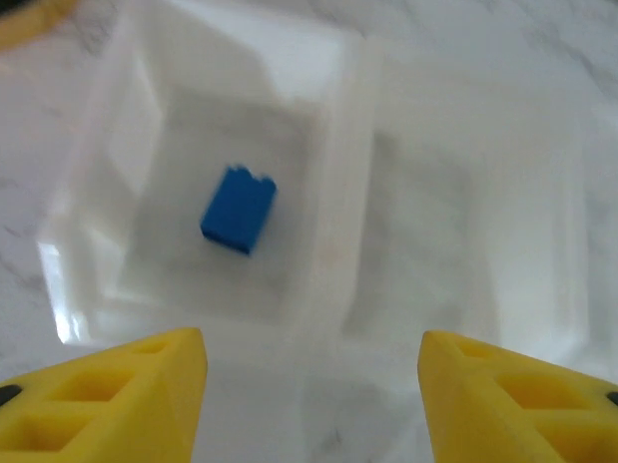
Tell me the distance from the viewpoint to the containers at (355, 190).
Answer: 18.6 cm, roughly.
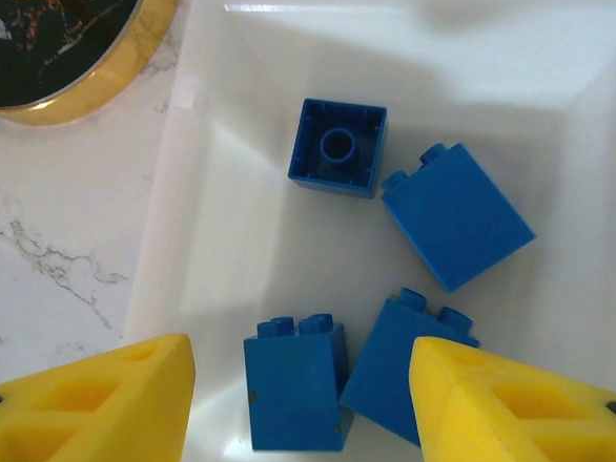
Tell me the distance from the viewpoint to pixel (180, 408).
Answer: 8.6 cm, roughly.
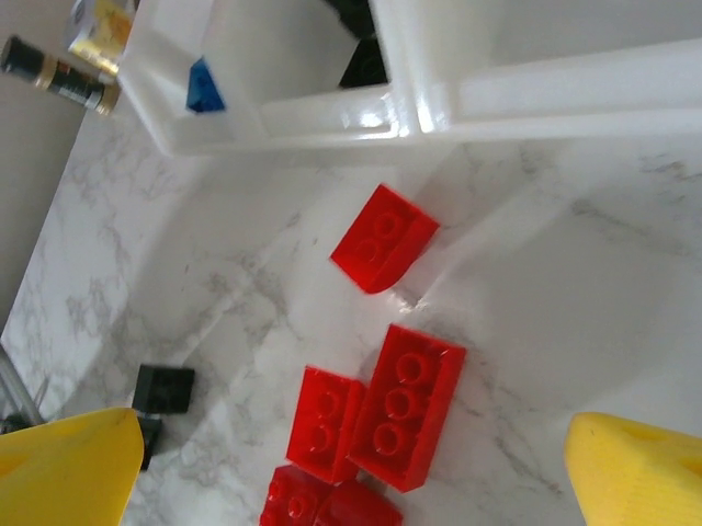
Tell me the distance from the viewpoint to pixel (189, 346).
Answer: 32.0 cm, roughly.
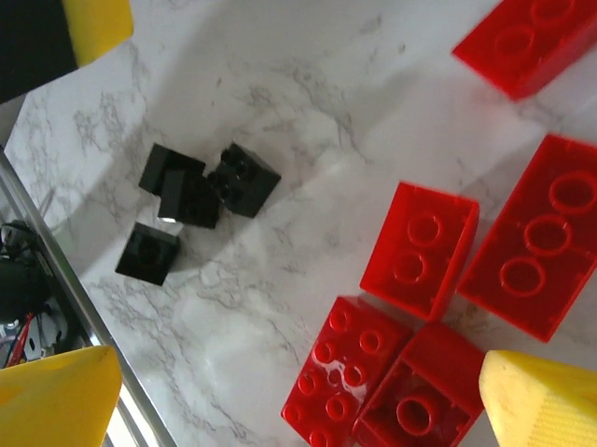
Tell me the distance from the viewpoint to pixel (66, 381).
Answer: 7.4 cm, roughly.
